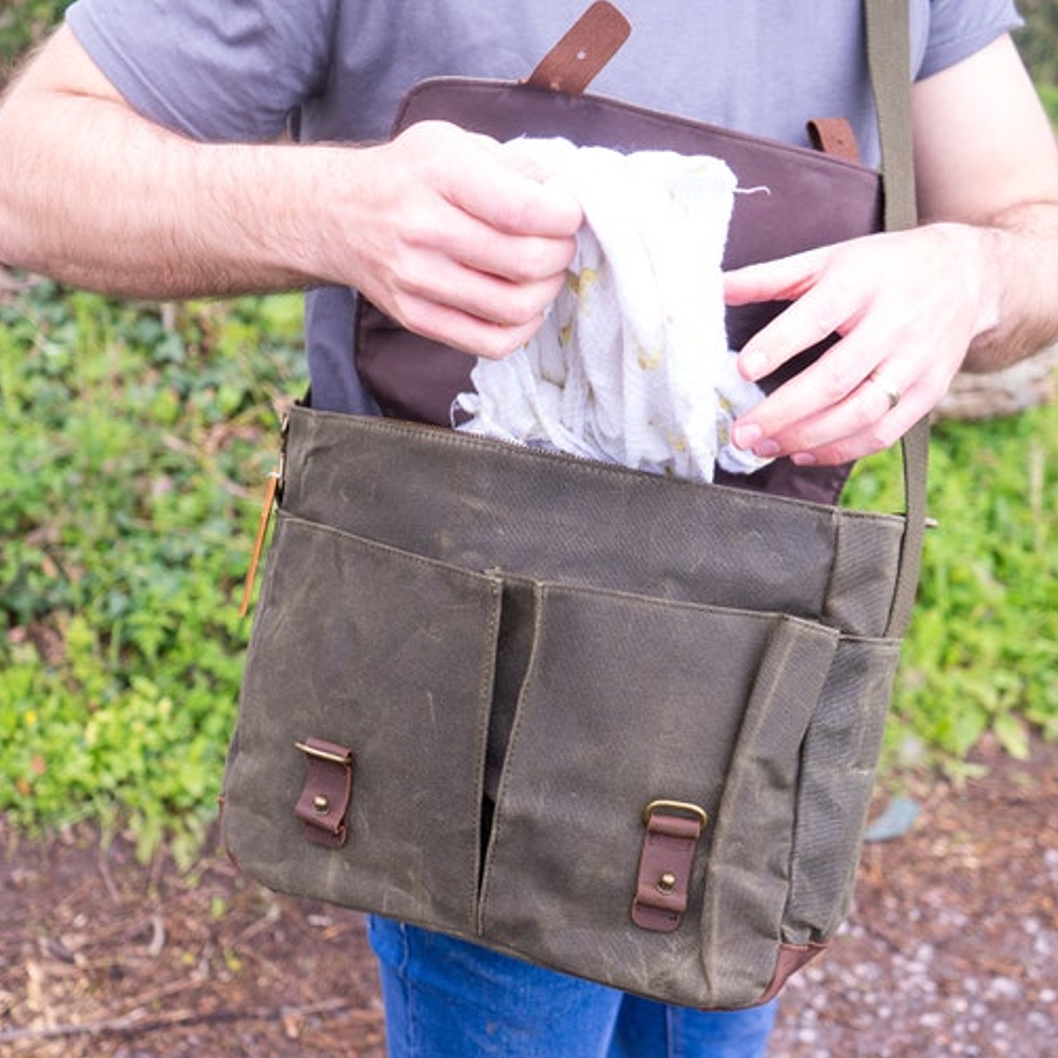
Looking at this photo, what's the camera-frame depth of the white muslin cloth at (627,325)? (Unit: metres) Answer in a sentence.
The camera is 1.012 m from the white muslin cloth at (627,325).
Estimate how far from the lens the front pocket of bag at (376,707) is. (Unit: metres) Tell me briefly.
1.146 m or so.
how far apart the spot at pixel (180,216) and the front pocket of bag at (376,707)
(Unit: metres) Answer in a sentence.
They're about 0.305 m apart.
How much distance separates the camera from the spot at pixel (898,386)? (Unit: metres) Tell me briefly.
1.081 m, roughly.
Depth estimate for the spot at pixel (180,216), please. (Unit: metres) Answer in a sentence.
The spot at pixel (180,216) sits about 1.079 m away.
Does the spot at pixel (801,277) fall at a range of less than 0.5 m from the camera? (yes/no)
no
